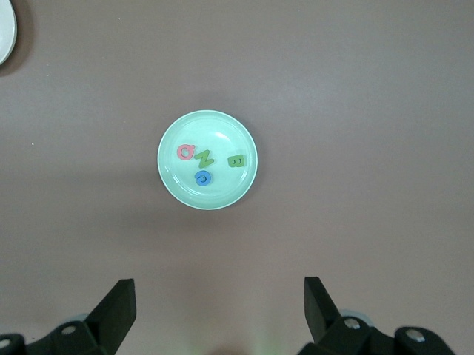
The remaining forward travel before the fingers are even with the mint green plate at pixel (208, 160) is 431 millimetres.
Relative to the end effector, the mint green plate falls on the left.
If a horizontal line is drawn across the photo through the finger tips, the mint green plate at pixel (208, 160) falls above it.
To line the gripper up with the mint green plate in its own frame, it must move 47 millimetres up.
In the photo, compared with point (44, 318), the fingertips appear higher.
